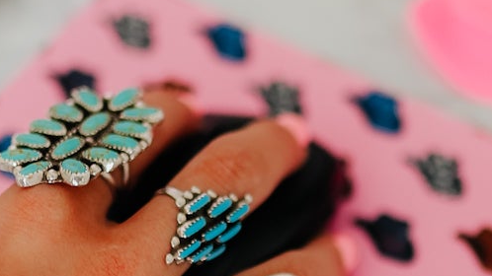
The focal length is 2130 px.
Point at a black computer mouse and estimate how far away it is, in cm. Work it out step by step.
Location: (262, 220)
Endpoints: (116, 198), (339, 206)
Size in pixels = sqrt((339 - 116)**2 + (206 - 198)**2) = 223 px
True size ~ 6.5 cm
Depth = focal length * true size / size in pixels = 2130 * 6.5 / 223 = 62.1 cm
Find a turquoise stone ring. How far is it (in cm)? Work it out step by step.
Location: (82, 140)
Endpoints: (1, 168), (160, 111)
Size in pixels = sqrt((160 - 1)**2 + (168 - 111)**2) = 169 px
True size ~ 4.8 cm
Depth = focal length * true size / size in pixels = 2130 * 4.8 / 169 = 60.5 cm
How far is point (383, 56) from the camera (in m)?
0.70
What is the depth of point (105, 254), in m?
0.59
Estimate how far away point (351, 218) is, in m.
0.65
